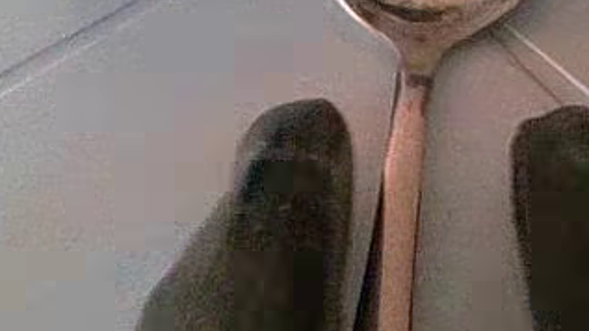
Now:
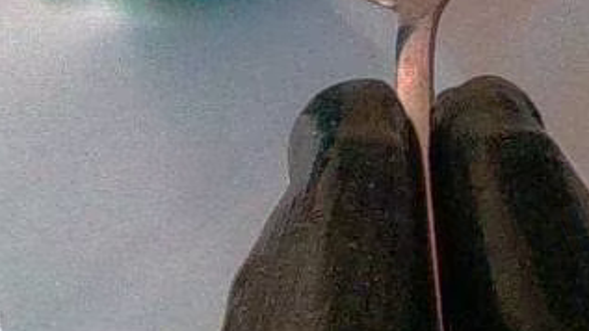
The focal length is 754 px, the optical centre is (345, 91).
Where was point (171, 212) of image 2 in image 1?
[52, 23]
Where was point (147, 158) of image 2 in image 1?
out of view
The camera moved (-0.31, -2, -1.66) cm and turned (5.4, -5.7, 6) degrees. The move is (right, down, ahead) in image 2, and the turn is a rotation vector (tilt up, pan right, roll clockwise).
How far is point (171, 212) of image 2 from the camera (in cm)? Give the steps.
Same point in image 1: (52, 23)
Lens distortion: small
Corrected for the turn = (52, 23) rotated by (-5.4, 5.7, -6) degrees = (134, 121)
Disparity in y = 121 - 212 = -91 px
Pixels from centre = 121 - 91 = 30 px
Depth = (focal length * move down - pixels from centre * move ahead) / disparity = (754 * (-2) - 30 * (-1.66)) / (-91) = (-1508 - (-49.8)) / (-91) = -1458.2 / (-91) = 16.0 cm
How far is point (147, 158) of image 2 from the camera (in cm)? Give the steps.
Same point in image 1: out of view, so can't triangulate
Depth by eye: about 17.5 cm
